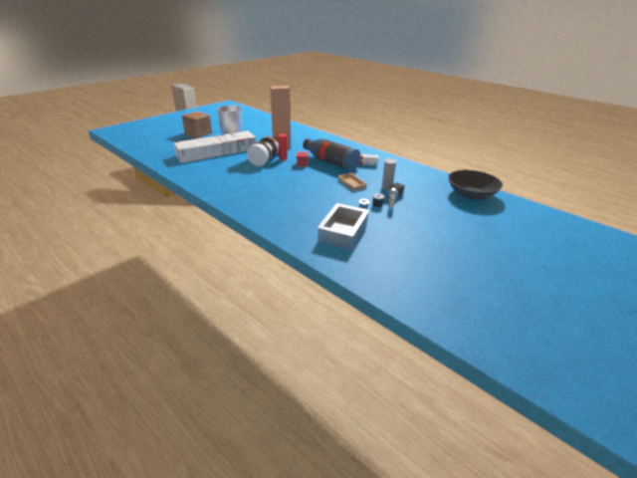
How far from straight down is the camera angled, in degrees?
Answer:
About 56°
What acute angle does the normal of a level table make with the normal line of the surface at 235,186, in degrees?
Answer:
About 0°
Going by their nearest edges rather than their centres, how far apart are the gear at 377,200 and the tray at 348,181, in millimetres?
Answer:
About 66 mm
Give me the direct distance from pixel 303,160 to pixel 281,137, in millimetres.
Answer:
About 83 mm
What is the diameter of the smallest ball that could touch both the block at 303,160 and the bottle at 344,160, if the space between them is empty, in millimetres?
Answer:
About 14 mm
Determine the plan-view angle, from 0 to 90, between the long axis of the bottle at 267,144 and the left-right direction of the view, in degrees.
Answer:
About 71°
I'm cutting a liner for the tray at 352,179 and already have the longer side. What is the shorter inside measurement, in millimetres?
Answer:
About 32 mm
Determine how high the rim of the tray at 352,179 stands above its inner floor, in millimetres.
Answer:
About 8 mm
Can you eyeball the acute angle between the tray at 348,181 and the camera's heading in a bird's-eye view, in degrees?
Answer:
About 30°
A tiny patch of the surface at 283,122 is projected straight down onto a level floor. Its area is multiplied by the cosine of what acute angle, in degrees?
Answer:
About 90°
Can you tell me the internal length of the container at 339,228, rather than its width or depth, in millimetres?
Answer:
About 86 mm
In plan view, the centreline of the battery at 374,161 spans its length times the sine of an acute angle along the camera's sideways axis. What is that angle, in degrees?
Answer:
About 83°
